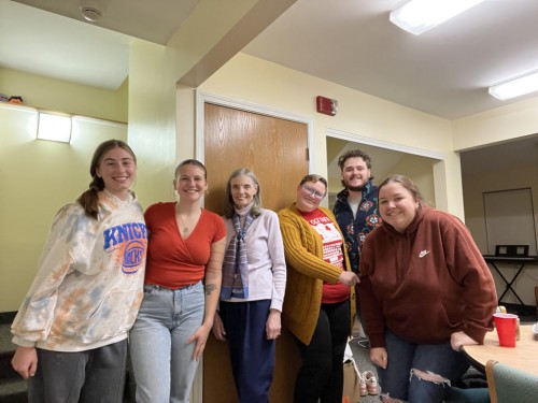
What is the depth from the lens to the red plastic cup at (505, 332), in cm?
126.4
